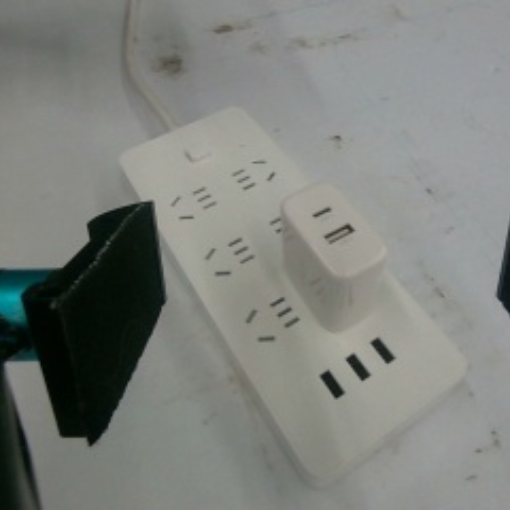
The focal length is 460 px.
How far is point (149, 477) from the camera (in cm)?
20.6
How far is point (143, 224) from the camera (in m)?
0.103
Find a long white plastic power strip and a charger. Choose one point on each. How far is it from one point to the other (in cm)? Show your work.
Long white plastic power strip: at (347, 385), depth ~ 19.8 cm
Charger: at (334, 249), depth ~ 18.5 cm
Offset across the image ~ 5.9 cm
Depth offset = 19.8 - 18.5 = 1.3 cm
Distance = sqrt(offset across the image**2 + depth offset**2) = sqrt(5.9**2 + 1.3**2) = 6.0 cm
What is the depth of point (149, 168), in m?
0.271
